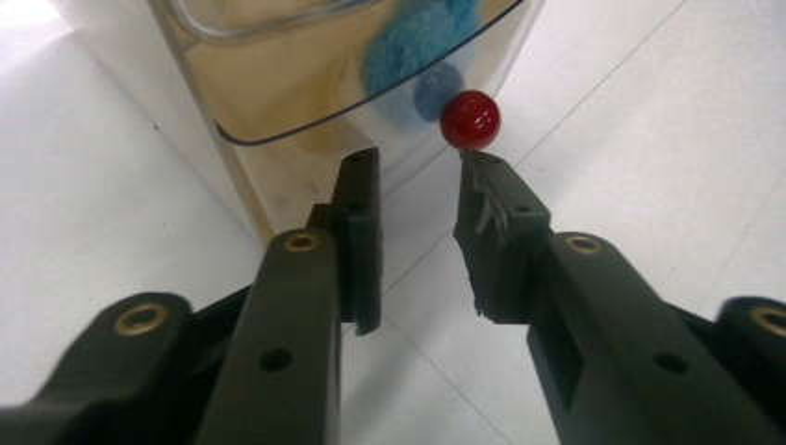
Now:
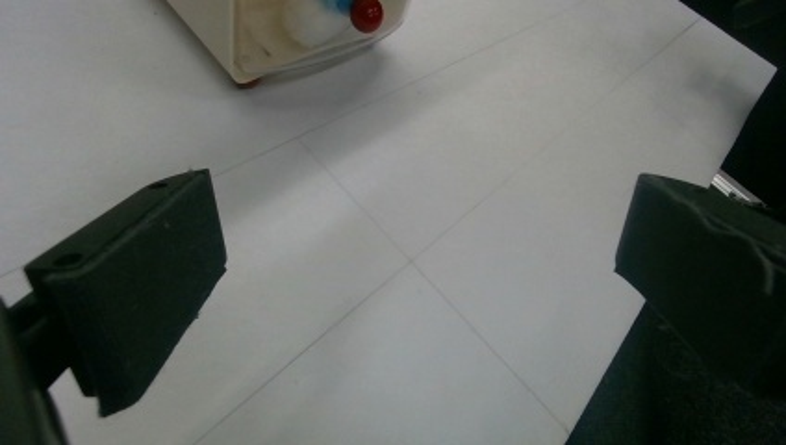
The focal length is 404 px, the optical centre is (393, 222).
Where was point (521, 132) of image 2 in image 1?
[706, 205]
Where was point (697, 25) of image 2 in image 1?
out of view
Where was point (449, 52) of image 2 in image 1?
[573, 82]
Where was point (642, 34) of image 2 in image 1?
out of view
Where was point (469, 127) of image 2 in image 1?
[625, 216]
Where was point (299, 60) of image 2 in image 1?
hidden
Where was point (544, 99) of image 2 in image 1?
[730, 129]
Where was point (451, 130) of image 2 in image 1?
[599, 231]
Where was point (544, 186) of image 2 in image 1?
hidden
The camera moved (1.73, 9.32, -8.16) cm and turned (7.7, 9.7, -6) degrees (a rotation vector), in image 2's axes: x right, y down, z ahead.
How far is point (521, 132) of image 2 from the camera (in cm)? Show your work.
Same point in image 1: (706, 205)
Lens distortion: small
Without the rotation = (706, 205) rotated by (-7.7, -9.7, 6) degrees = (608, 285)
Shift in y = 285 - 132 = 153 px
Pixels from centre = 285 - 222 = 63 px
Depth = (focal length · move down - pixels from centre · move ahead) / shift = (404 · 9.32 - 63 · (-8.16)) / 153 = (3765.28 - (-514.08)) / 153 = 4279.36 / 153 = 28.0 cm
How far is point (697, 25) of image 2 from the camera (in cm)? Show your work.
Same point in image 1: out of view, so can't triangulate
Estimated depth ≈ 49.0 cm
